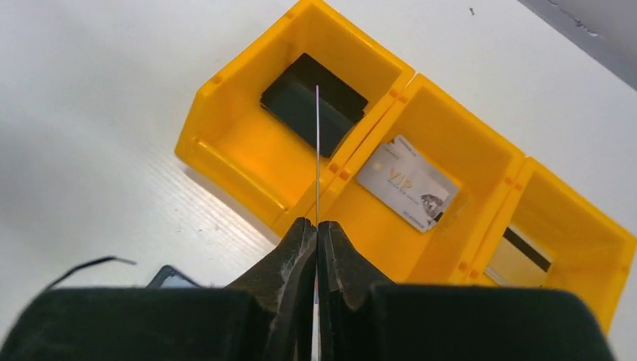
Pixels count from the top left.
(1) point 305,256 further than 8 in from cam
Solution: Nope
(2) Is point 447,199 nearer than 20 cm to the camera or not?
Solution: Nope
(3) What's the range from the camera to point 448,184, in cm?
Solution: 36.4 cm
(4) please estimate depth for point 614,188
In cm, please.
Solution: 41.6 cm
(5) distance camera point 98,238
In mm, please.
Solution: 297 mm
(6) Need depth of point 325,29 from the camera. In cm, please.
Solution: 32.8 cm
